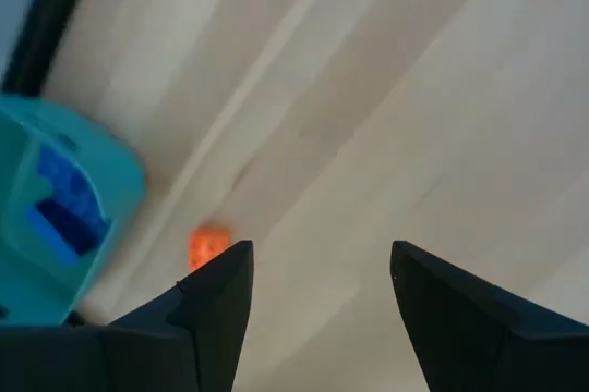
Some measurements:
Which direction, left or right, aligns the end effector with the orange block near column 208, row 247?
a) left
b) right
a) left

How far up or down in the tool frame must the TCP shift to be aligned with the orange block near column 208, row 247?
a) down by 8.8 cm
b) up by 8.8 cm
a) down by 8.8 cm

